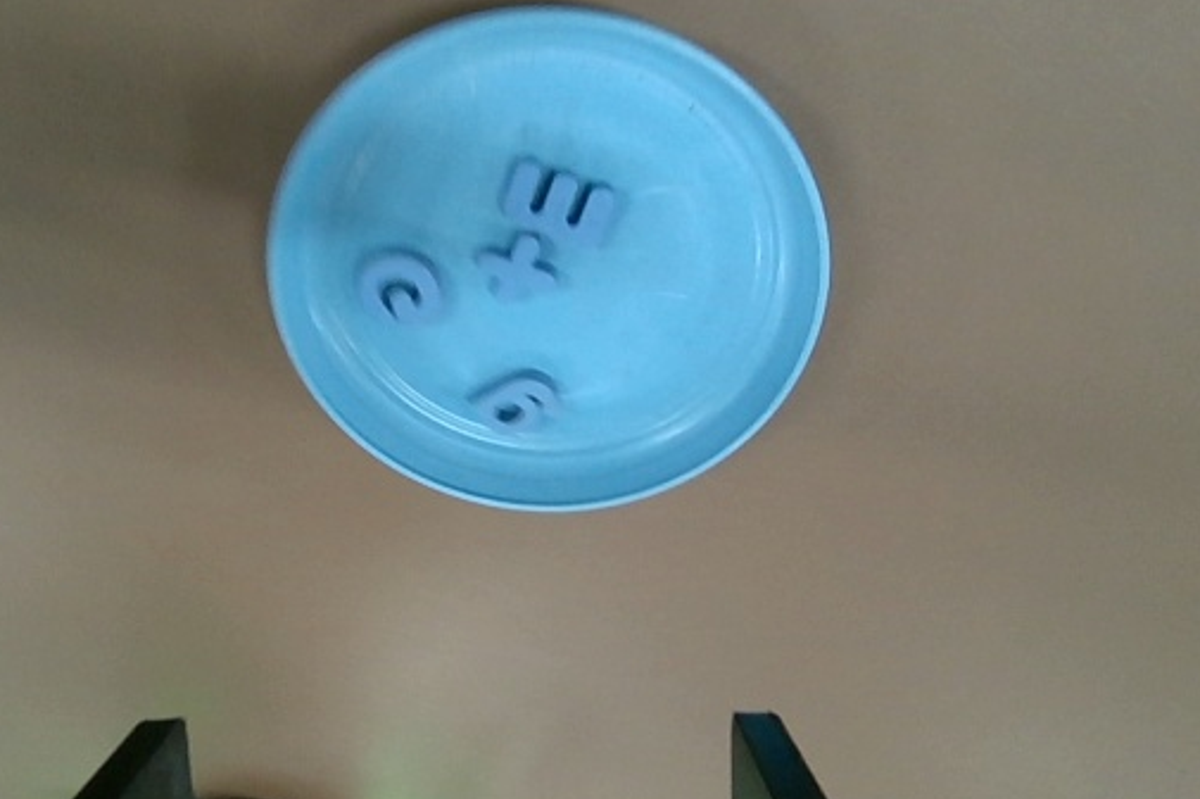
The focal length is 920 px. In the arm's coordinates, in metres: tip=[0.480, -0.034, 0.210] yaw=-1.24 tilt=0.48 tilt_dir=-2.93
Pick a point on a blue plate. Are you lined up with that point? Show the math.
Blue plate: at (550, 272)
Going straight down, the gripper lands at: (519, 247)
Offset right in the picture: about 0.011 m
Offset up in the picture: about -0.009 m
Picture right, in the arm's axes = (cos(yaw), sin(yaw)) = (cos(-1.24), sin(-1.24)) = (0.325, -0.946)
Picture up, in the arm's axes = (-sin(yaw), cos(yaw)) = (0.946, 0.325)
Move = offset right * picture right + offset up * picture up = 0.011 * (0.325, -0.946) + (-0.009) * (0.946, 0.325) = (-0.005, -0.013) m
Goal = tip + move = (0.480, -0.034) + (-0.005, -0.013) = (0.475, -0.047) m
Length of the move = sqrt((-0.005)^2 + (-0.013)^2) = 0.014 m
Lined up (within 0.02 m)? 0.014 < 0.02, so yes
